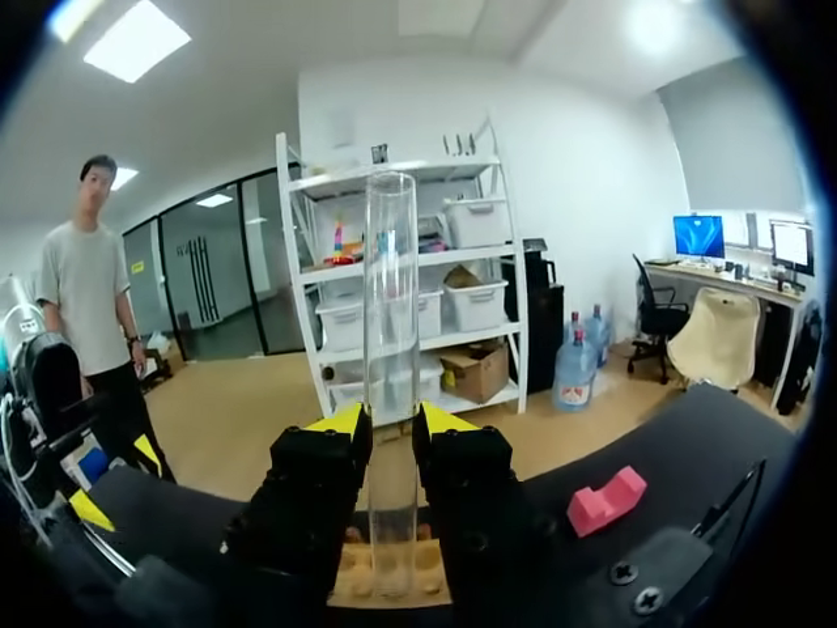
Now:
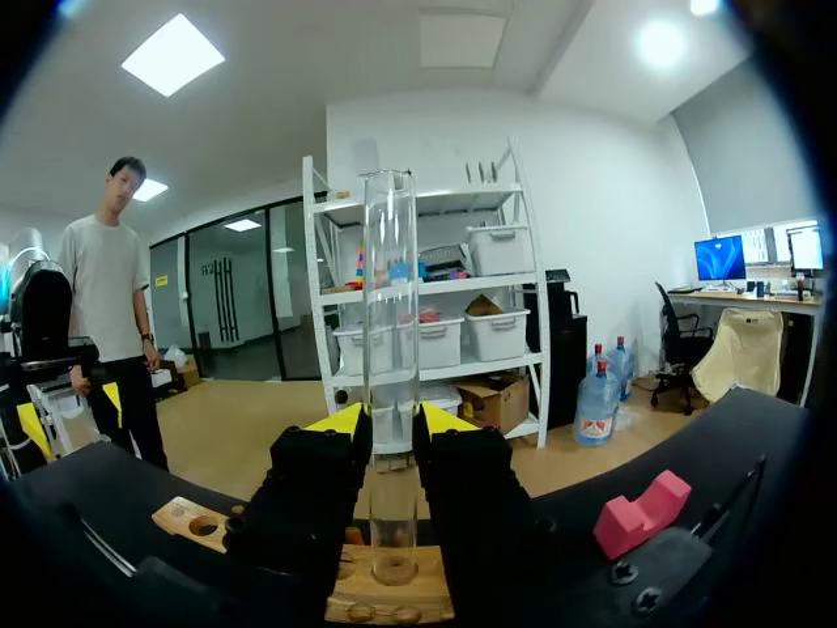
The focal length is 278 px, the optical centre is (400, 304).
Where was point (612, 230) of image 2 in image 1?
[590, 201]
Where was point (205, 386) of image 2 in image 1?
[190, 369]
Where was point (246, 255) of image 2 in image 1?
[220, 232]
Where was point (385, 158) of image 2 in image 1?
[361, 132]
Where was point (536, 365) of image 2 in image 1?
[515, 334]
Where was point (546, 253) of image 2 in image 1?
[523, 223]
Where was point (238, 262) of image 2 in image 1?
[213, 239]
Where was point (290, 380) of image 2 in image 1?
[273, 354]
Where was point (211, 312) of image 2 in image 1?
[189, 292]
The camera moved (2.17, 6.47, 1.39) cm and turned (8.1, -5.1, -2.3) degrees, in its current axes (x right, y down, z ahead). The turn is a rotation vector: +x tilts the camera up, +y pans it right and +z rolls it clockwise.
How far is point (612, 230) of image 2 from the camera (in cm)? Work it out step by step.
In image 1: (590, 201)
Lens distortion: too large to triangulate
Estimated depth ≈ 167.9 cm
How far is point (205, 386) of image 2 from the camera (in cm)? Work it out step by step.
In image 1: (190, 369)
Lens distortion: too large to triangulate
Estimated depth ≈ 292.6 cm
